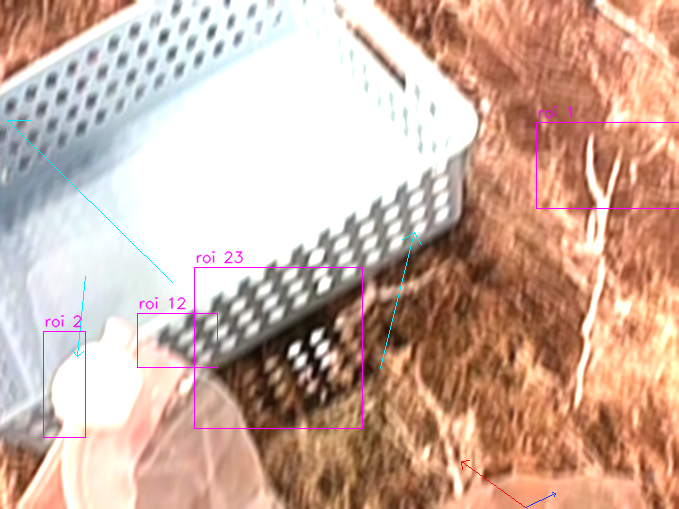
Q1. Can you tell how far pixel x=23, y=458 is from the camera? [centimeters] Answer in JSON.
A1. {"answer_cm": 44.6}

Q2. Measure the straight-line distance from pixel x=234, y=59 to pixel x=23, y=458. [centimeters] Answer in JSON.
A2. {"answer_cm": 28.9}

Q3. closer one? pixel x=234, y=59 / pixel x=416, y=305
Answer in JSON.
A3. {"answer": "pixel x=416, y=305"}

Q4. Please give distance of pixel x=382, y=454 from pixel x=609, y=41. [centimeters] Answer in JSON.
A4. {"answer_cm": 31.1}

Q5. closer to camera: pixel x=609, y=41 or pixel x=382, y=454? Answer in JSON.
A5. {"answer": "pixel x=382, y=454"}

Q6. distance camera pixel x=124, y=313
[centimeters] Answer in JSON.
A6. {"answer_cm": 47.9}

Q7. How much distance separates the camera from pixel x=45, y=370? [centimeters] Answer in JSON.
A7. {"answer_cm": 46.5}

